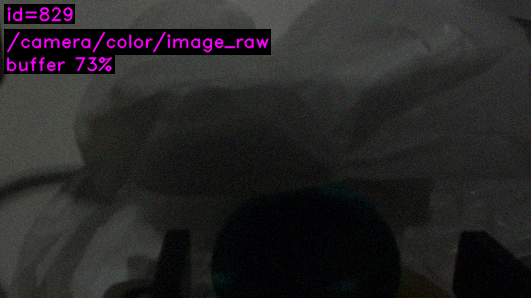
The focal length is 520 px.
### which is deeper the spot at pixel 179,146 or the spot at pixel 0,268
The spot at pixel 0,268.

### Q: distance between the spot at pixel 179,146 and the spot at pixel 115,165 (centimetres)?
~2.0 cm.

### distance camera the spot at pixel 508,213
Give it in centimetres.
~18.7 cm.

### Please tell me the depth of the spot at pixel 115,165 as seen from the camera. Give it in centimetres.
~13.6 cm.

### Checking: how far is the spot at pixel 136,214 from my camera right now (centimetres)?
~17.8 cm.

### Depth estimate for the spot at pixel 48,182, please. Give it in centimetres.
~19.7 cm.

